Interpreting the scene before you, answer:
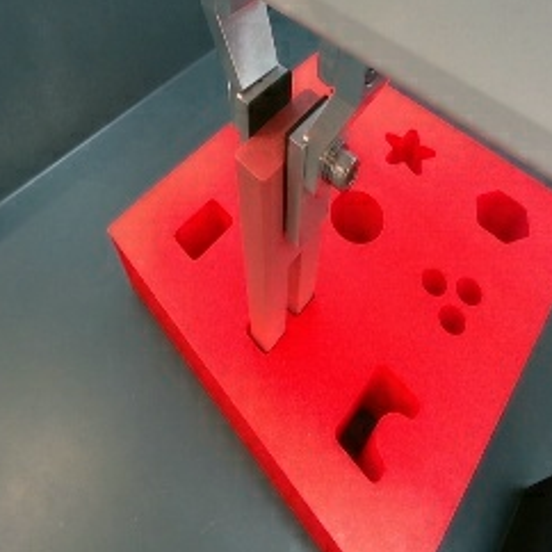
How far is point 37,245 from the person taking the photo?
0.292 meters

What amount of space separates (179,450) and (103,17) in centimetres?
30.3

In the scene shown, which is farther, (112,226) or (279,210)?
(112,226)

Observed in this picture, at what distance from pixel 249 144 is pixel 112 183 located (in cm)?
24.4

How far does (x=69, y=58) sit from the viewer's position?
318 mm

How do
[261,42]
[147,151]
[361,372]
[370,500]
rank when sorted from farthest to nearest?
[147,151] → [361,372] → [370,500] → [261,42]

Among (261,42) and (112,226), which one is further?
(112,226)

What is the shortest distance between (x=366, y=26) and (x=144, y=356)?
0.223 metres

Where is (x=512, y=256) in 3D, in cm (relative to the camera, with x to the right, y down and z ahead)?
(14.7, -0.9, 22.4)

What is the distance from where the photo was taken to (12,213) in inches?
12.08

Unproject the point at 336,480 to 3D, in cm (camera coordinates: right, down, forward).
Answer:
(2.8, 7.2, 16.8)

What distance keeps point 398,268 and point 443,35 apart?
0.538ft

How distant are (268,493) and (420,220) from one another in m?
0.162

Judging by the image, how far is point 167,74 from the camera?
0.388 metres

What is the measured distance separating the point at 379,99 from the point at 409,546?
241 mm

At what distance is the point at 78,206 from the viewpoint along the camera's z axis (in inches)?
12.25

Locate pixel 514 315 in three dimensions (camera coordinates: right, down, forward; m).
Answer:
(0.136, 0.017, 0.206)

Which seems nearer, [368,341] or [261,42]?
[261,42]

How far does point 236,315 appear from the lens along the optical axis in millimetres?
205

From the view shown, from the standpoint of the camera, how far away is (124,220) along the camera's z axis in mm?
237

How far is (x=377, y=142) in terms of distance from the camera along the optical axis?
0.270 meters

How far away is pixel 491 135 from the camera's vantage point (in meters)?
0.065

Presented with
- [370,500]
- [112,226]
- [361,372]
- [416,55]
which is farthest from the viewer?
[112,226]
